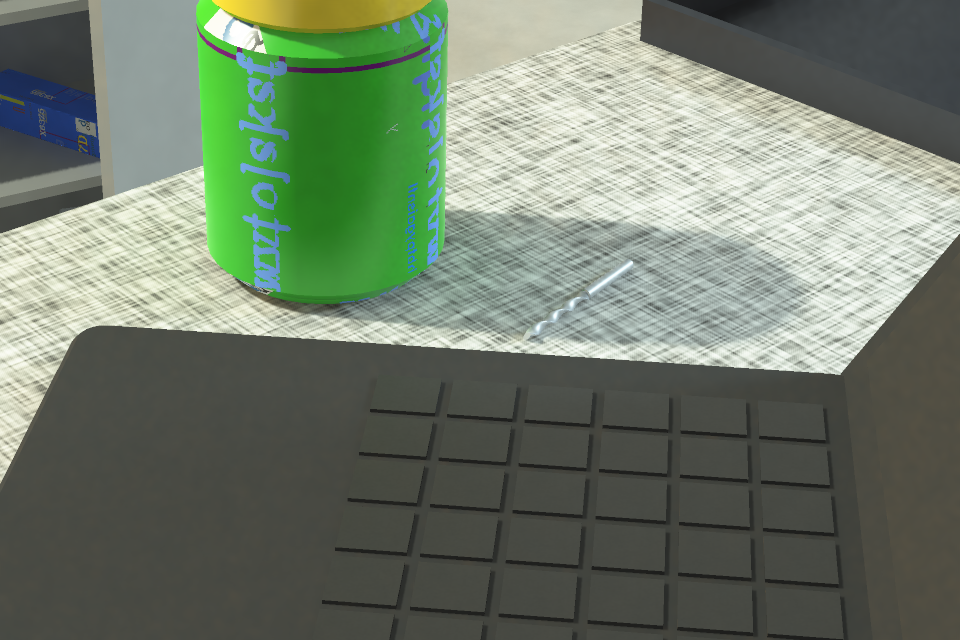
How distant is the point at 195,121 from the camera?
177.6 centimetres

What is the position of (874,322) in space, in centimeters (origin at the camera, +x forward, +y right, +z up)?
(58.6, 10.9, -0.1)

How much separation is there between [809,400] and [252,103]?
0.537 ft

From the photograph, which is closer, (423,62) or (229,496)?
(229,496)

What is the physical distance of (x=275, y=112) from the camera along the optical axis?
0.553 m

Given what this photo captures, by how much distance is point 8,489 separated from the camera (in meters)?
0.487

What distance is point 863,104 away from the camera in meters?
0.692

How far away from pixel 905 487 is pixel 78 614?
0.600 ft

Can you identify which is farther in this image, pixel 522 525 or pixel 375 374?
pixel 375 374

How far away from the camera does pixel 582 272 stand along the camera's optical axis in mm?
606

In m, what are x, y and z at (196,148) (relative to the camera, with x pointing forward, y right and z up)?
(1.788, -0.240, 0.145)

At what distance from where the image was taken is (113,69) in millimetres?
1673

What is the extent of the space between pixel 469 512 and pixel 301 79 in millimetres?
131

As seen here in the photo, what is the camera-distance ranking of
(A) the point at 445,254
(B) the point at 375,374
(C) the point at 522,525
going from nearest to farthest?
(C) the point at 522,525 → (B) the point at 375,374 → (A) the point at 445,254

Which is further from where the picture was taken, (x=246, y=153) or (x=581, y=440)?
(x=246, y=153)

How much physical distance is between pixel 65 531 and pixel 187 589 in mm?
36

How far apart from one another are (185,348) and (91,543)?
0.085 metres

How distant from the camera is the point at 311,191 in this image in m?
0.563

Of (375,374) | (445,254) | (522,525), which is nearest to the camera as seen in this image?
(522,525)

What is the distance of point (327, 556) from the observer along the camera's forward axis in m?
0.468

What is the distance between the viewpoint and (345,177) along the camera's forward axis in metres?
0.562

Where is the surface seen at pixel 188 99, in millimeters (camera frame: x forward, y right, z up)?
(1759, -243, 184)

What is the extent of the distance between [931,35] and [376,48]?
28.3 centimetres
